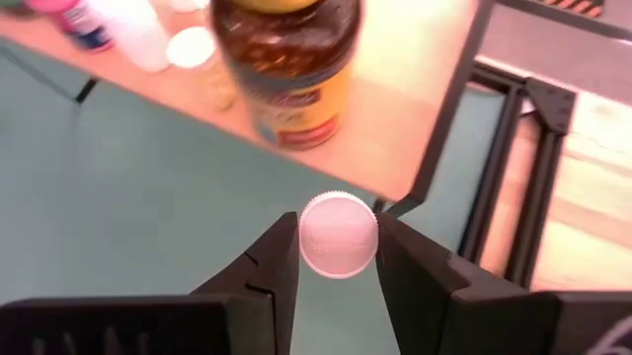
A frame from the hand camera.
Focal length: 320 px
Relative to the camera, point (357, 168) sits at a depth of 0.230 meters.
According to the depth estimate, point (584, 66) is 1.272 meters from the camera.
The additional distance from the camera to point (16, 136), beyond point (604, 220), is 0.059 meters.
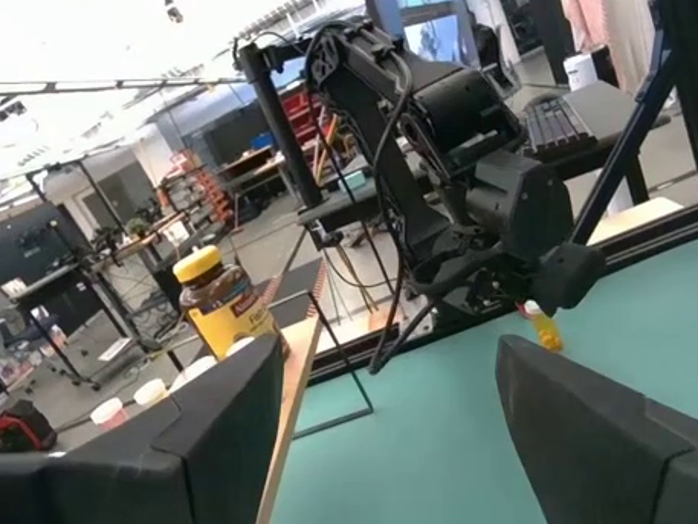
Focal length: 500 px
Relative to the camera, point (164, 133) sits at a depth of 4.567 meters.
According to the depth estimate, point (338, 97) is 0.591 meters from the camera.
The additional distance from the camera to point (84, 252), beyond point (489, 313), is 3.131 meters.
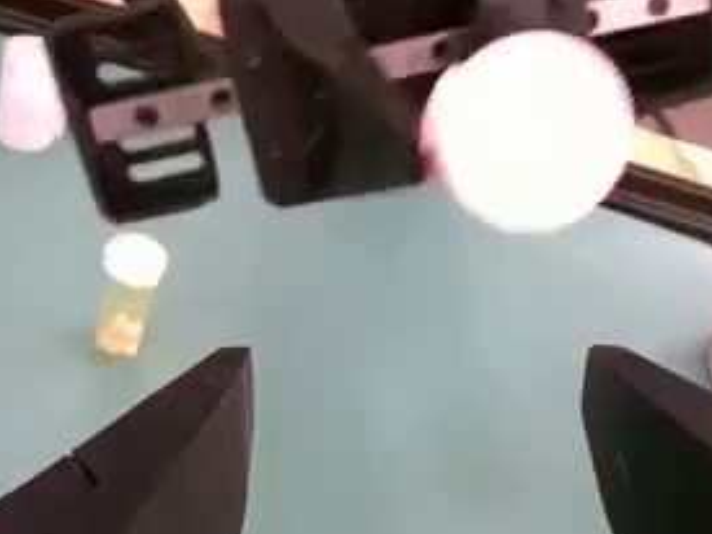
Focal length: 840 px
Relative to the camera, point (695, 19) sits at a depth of 0.228 meters.
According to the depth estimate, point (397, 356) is 0.464 meters from the camera.
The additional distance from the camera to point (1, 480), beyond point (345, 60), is 0.161 meters.
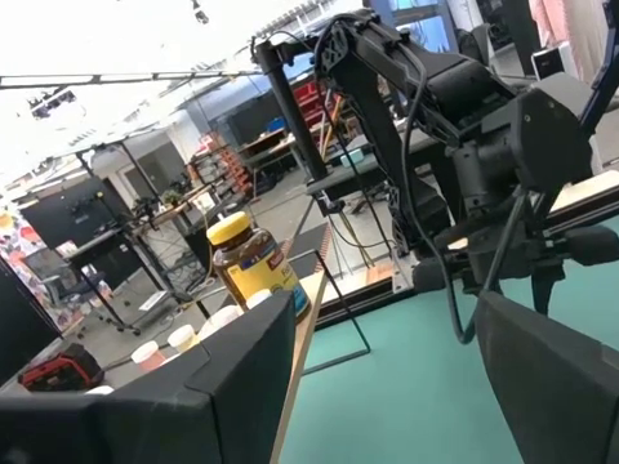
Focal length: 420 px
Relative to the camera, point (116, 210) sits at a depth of 4.056 meters.
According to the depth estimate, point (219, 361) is 0.069 meters from the camera.
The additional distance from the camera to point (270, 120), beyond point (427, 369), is 4.400 meters.
